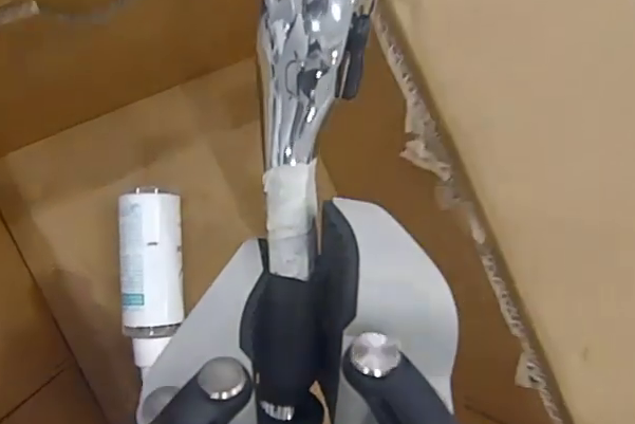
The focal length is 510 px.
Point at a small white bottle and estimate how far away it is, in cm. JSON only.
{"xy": [147, 263], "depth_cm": 31.5}
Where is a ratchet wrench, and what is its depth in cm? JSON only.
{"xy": [320, 7], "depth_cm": 10.1}
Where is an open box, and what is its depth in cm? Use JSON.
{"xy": [548, 79], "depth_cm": 23.7}
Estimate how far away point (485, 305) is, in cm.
25.8
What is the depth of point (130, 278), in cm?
31.5
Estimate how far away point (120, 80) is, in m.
0.31
